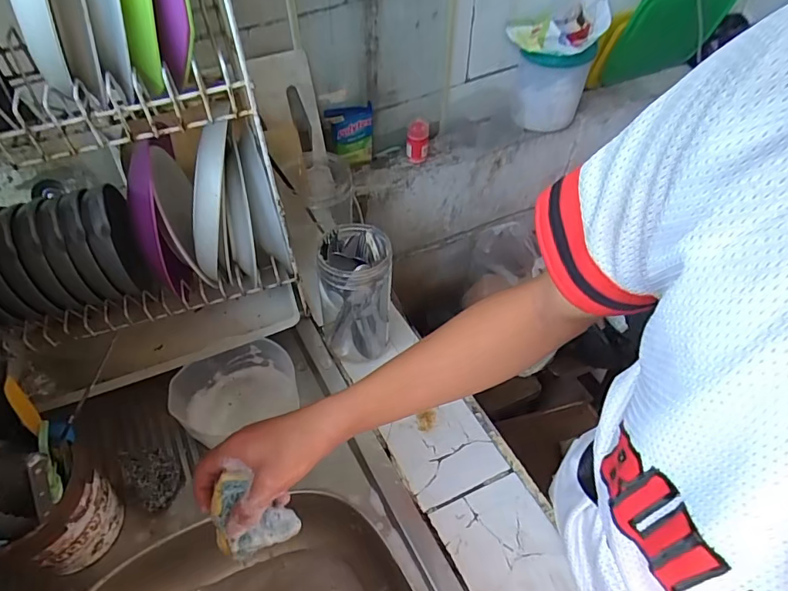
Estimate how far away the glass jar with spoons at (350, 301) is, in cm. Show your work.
Edge pixels: (355, 223), (355, 362)
Physical span ≈ 17.5 cm
Apparent span = 362 - 223 = 139 px
Focal length ≈ 470 px
Depth = focal length * physical span / apparent span = 470 * 17.5 / 139 = 59.2 cm
